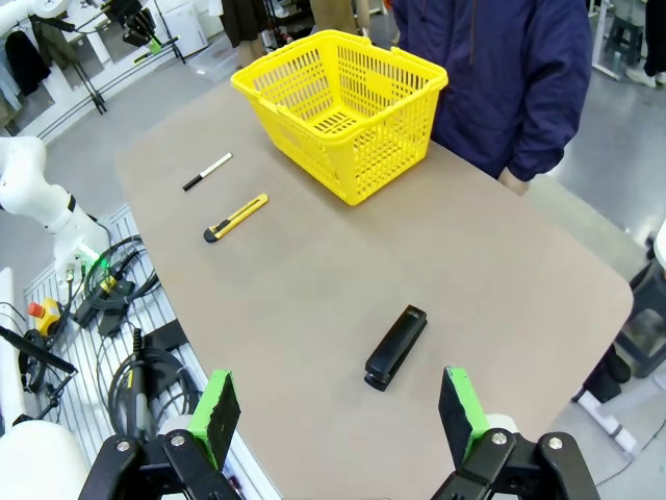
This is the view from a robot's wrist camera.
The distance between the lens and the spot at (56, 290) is 35.8in.
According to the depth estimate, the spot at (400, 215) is 25.1in from the camera.
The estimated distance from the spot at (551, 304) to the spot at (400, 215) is 11.5in.
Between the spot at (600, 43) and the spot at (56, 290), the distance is 147.3in.
